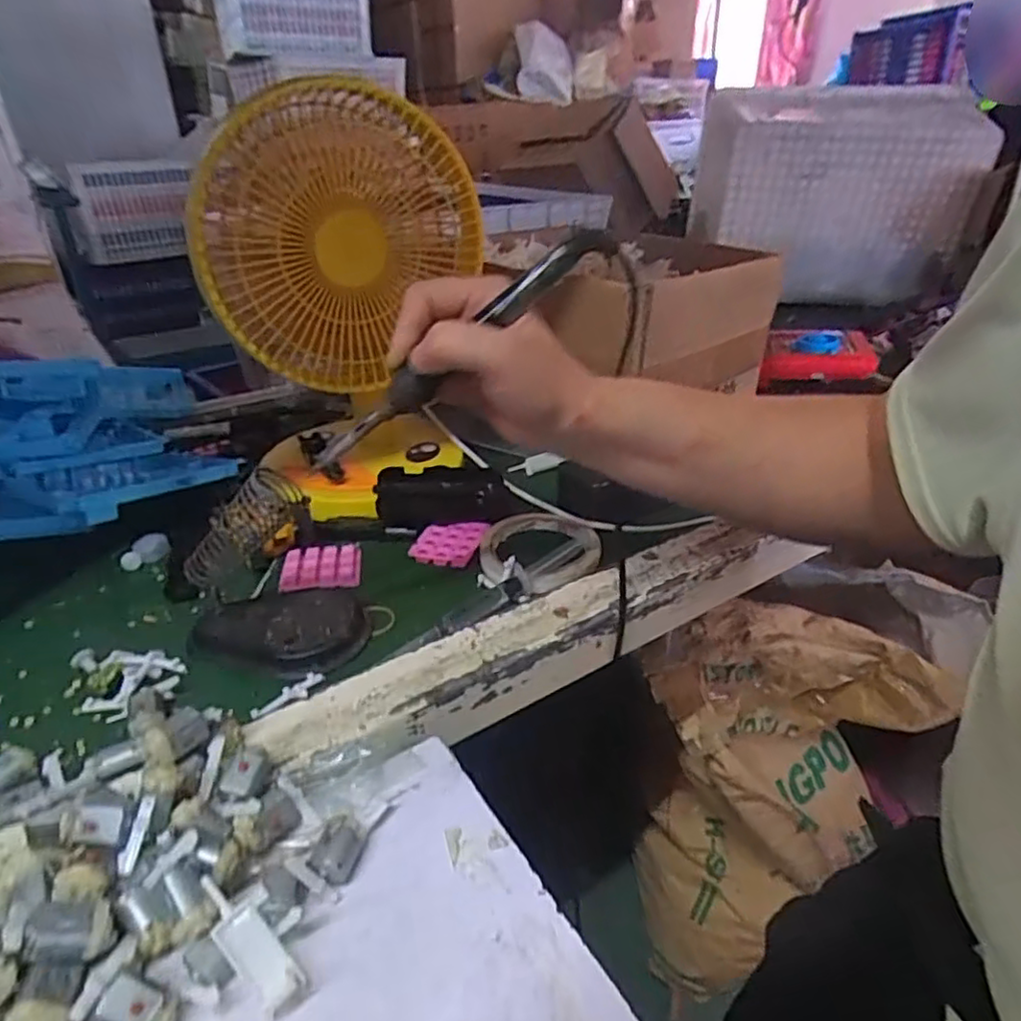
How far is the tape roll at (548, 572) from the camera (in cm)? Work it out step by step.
Edges: (479, 554), (602, 554)
True span: about 9.7 cm
Span in the image = 602 - 479 = 123 px
Focal length: about 670 px
Depth = focal length * true span / span in the image = 670 * 9.7 / 123 = 52.8 cm
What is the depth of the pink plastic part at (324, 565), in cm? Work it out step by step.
Edges: (280, 572), (361, 567)
True span: about 6.3 cm
Span in the image = sqrt((361 - 280)^2 + (572 - 567)^2) = 81 px
Depth = focal length * true span / span in the image = 670 * 6.3 / 81 = 52.1 cm
